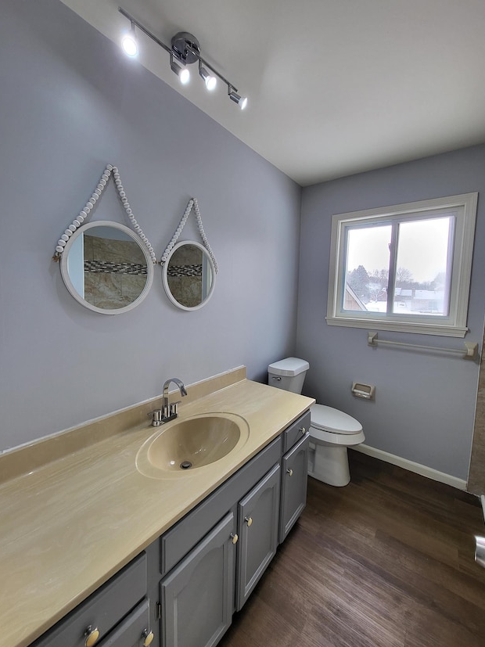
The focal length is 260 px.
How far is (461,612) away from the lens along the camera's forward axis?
1.20m

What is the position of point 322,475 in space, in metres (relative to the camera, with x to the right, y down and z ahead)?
(0.61, 1.17, 1.99)

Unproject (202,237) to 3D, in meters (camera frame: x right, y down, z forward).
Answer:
(-0.23, -0.50, 1.49)

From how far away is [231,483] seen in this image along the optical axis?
38.3 inches

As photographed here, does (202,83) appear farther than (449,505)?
No

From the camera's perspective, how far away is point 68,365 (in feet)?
3.30

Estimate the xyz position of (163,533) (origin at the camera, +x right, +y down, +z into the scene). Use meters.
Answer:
(-0.22, 0.60, 0.73)

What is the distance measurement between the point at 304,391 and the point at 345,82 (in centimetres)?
234

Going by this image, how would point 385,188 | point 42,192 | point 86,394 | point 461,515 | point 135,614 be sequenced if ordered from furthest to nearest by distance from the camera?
point 385,188
point 461,515
point 86,394
point 42,192
point 135,614

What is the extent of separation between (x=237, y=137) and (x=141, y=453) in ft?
6.23

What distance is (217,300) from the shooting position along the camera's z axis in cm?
166

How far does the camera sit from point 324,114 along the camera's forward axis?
58.0 inches

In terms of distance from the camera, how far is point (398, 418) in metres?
2.16

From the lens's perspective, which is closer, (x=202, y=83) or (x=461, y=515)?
(x=202, y=83)

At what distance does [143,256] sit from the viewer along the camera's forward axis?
3.98ft

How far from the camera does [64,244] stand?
3.09ft

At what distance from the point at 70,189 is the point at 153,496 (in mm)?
1125

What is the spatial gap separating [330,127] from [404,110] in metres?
0.39

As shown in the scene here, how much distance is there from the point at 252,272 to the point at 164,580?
1672 mm

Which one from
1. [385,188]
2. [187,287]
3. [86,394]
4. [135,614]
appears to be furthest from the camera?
[385,188]

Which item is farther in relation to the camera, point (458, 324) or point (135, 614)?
point (458, 324)

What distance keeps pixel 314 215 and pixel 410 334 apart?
1.37 meters

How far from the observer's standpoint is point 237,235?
1772 mm
